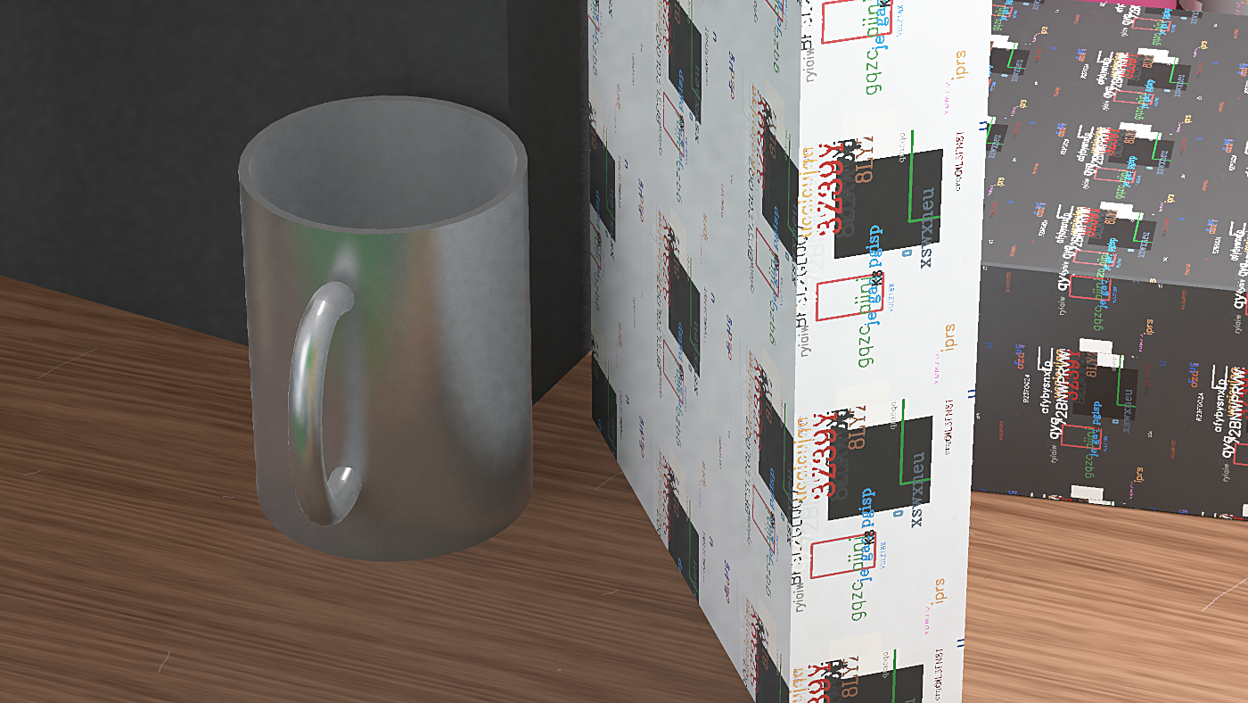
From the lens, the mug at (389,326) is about 1.27 m away.
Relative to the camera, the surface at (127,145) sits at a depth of 1.40 m.
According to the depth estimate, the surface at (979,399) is 1.32 m from the camera.
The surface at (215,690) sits 1.25 m from the camera.
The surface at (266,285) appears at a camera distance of 1.28 m.
